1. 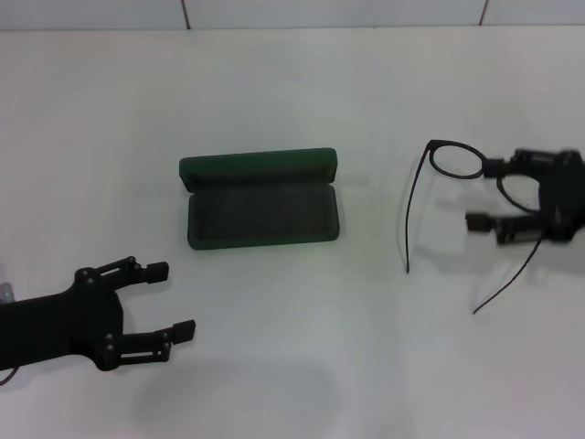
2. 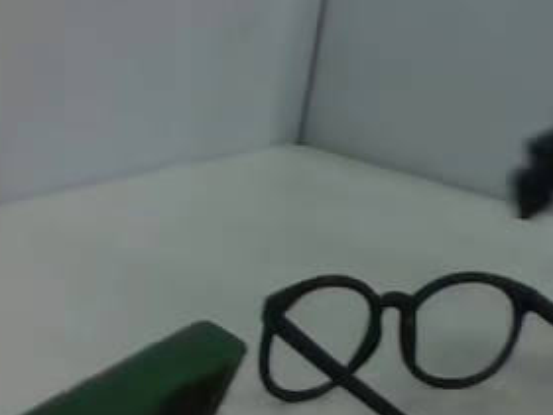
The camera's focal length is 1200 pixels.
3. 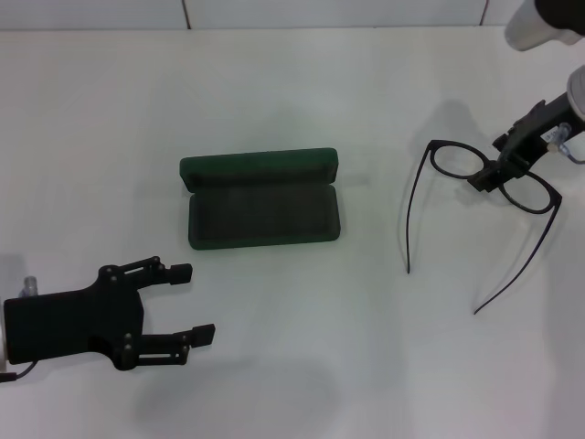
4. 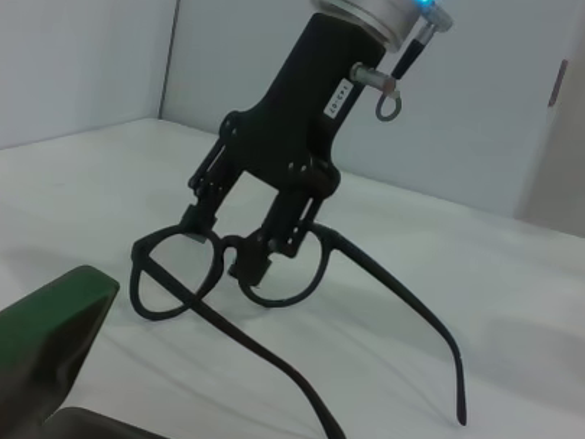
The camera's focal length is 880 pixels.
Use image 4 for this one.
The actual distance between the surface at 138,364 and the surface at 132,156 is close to 38.9 cm.
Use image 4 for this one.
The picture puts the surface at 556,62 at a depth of 82.5 cm.
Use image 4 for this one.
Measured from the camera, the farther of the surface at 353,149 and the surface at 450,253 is the surface at 353,149.
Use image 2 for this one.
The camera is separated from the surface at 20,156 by 68.9 cm.
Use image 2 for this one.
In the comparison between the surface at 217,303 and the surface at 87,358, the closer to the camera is the surface at 87,358.
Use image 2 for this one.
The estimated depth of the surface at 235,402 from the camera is 49.1 cm.
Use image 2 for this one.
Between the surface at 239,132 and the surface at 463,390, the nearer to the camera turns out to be the surface at 463,390.
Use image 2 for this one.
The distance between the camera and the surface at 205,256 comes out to 67.1 cm.
